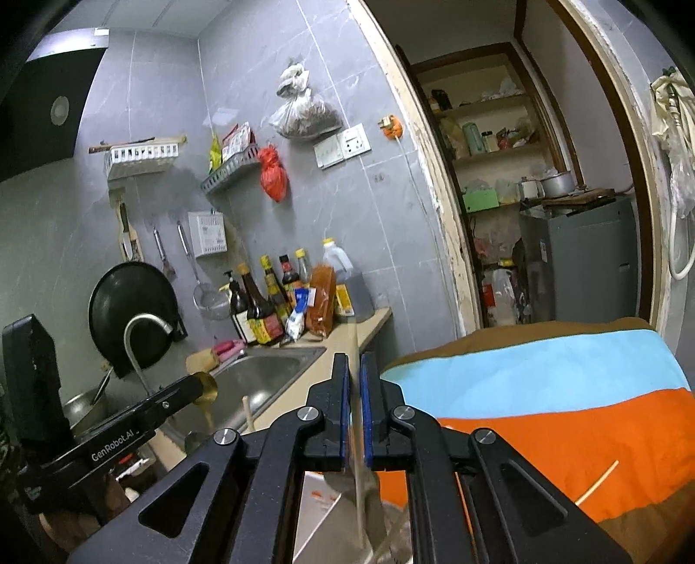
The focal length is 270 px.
Question: How far into the scene is the spot at (338, 379), counting from the camera, in inches? No need to be exact. Answer in JSON.
Answer: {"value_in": 4}

Question: Which object, the spot at (434, 152) or the spot at (220, 348), has more distance to the camera? Answer in JSON.
Answer: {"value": "spot at (220, 348)"}

Question: which one is more distant the spot at (313, 174) or the spot at (524, 150)
Answer in JSON.
Answer: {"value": "spot at (524, 150)"}

Question: Estimate how far from the lens the spot at (466, 257) is. (in inches) No need to be exact. Answer in JSON.
Answer: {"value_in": 27}

Question: how far is the spot at (220, 348) from the spot at (313, 174) in real life
(in inches) No need to be exact. Answer in JSON.
Answer: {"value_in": 25}

Question: Camera-to-spot at (474, 205) range, in inches? No need to be exact. Answer in JSON.
Answer: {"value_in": 62}

Question: From the spot at (474, 205), how far is the spot at (338, 379), in inches? No need to be exact. Answer in JSON.
Answer: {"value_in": 71}

